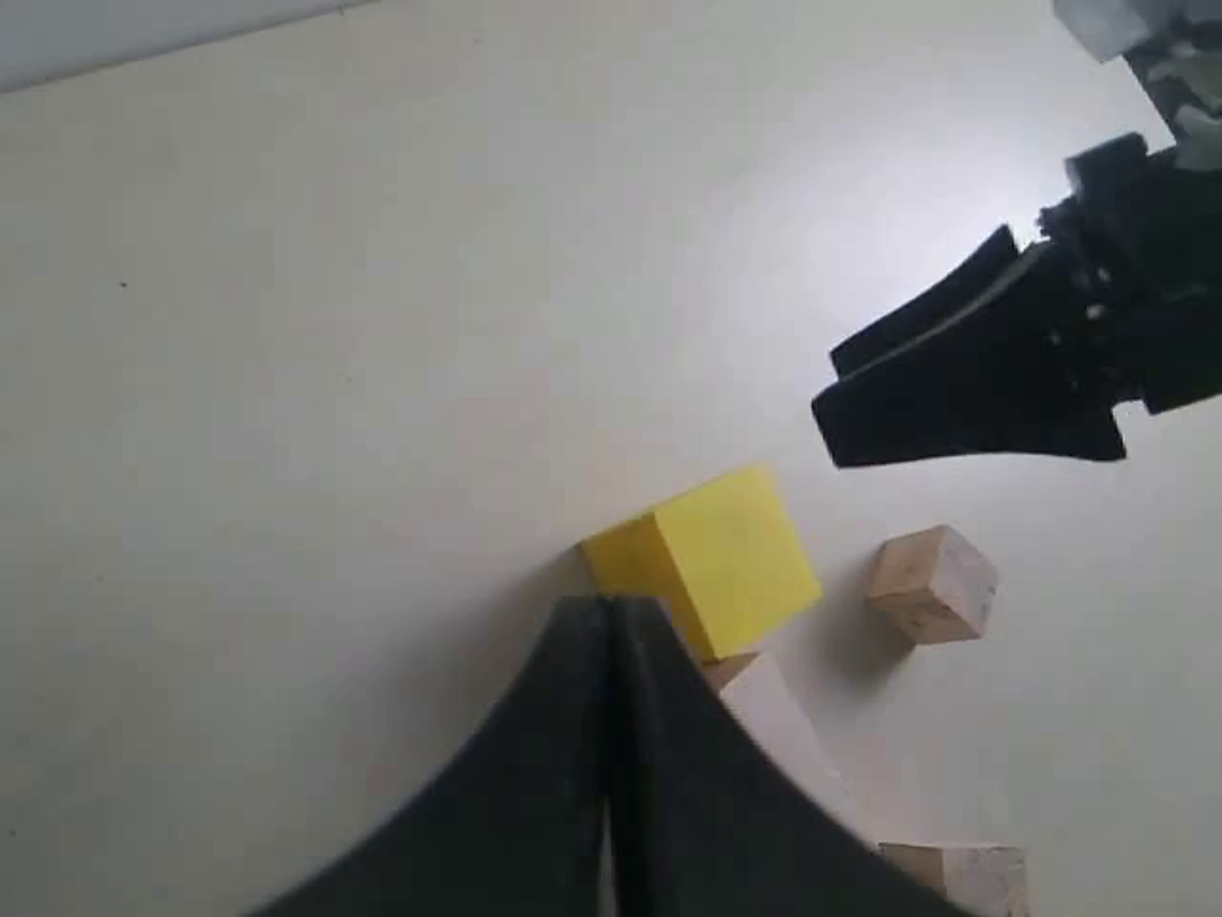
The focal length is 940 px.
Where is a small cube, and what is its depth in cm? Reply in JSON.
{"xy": [930, 583], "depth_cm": 43.7}
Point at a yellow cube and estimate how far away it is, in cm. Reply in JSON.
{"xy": [718, 553], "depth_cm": 35.4}
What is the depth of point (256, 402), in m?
0.348
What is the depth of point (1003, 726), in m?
0.488
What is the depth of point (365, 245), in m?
0.390
